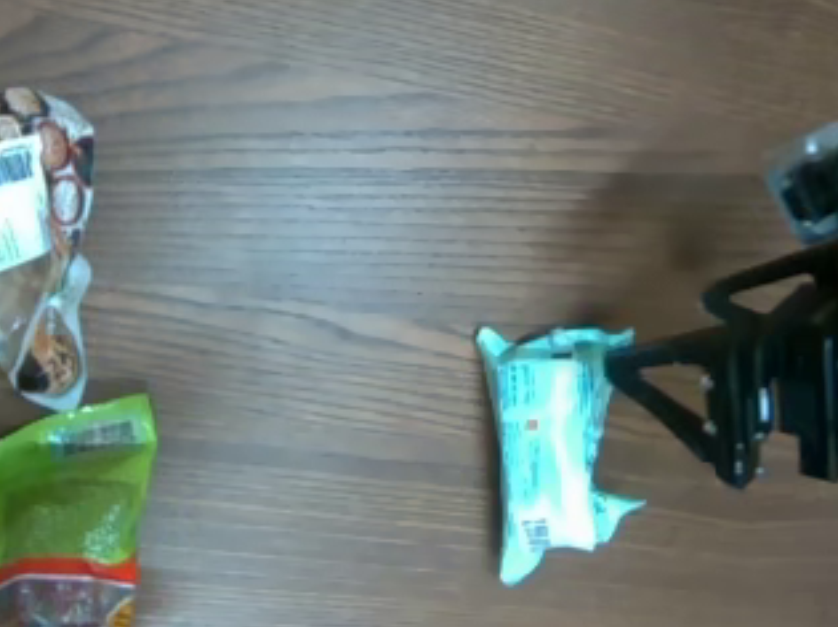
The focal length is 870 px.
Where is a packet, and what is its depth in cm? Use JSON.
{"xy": [549, 383], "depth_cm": 45.3}
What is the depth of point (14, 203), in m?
0.346
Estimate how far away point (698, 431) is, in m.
0.365
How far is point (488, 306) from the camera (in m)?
0.463
